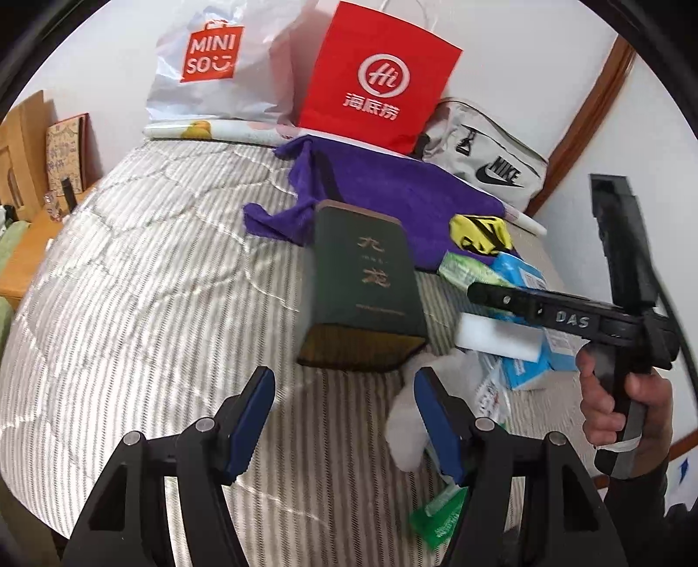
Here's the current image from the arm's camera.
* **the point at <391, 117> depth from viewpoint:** 39.2 centimetres
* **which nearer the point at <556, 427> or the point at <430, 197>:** the point at <556, 427>
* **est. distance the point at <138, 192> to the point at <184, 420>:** 26.7 centimetres
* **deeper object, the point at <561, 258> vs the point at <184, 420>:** the point at <561, 258>
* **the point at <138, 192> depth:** 22.8 centimetres
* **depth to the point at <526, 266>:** 28.6 centimetres
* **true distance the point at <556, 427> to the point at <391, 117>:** 55.0 centimetres
